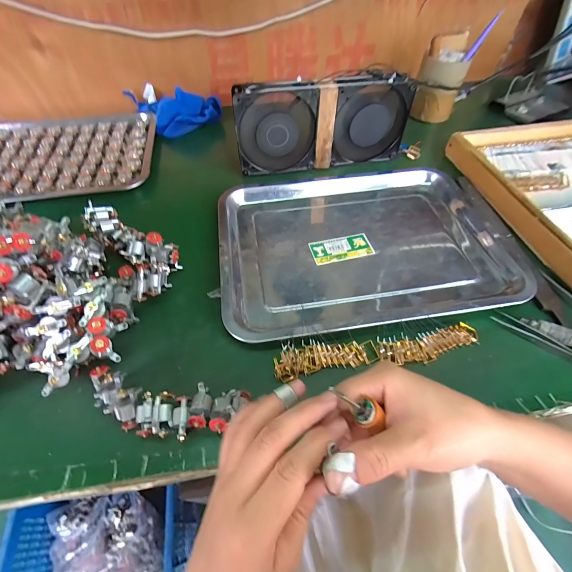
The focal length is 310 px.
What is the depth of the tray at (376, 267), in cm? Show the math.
Edges: (221, 299), (529, 258)
Real size ≈ 40.6 cm
Apparent size = √((529 − 221)² + (299 − 258)²) = 311 px
Depth = focal length × real size ÷ apparent size = 310 × 40.6 ÷ 311 = 40.5 cm
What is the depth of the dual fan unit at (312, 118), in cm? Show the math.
Edges: (234, 127), (409, 114)
Real size ≈ 27.2 cm
Apparent size = √((409 − 234)² + (127 − 114)²) = 175 px
Depth = focal length × real size ÷ apparent size = 310 × 27.2 ÷ 175 = 48.2 cm
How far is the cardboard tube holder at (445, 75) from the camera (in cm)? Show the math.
Edges: (459, 31), (423, 122)
Real size ≈ 18.3 cm
Apparent size = √((459 − 423)² + (122 − 31)²) = 98 px
Depth = focal length × real size ÷ apparent size = 310 × 18.3 ÷ 98 = 57.9 cm
